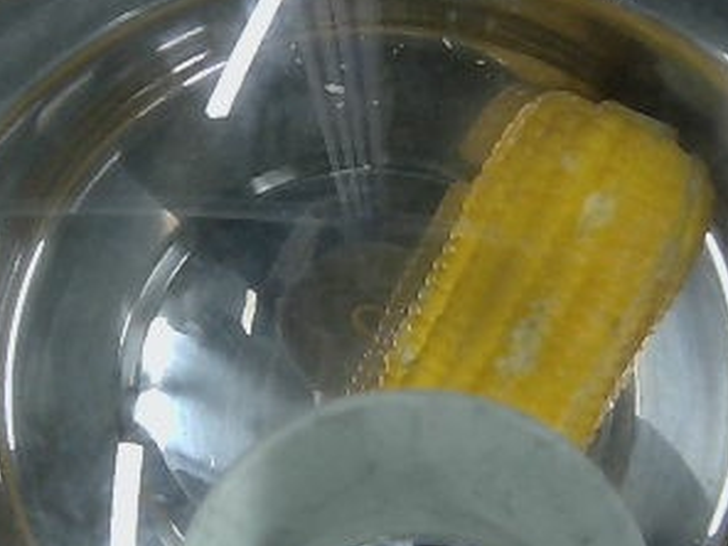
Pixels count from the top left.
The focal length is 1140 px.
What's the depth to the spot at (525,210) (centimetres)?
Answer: about 24.0 cm
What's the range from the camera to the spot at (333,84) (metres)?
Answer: about 0.266 m
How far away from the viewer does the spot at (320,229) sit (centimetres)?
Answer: about 29.9 cm
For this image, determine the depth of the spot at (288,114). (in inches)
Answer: about 10.7 in
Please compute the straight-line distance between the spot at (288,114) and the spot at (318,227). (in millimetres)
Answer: about 37 mm
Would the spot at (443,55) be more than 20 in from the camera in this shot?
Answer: nope
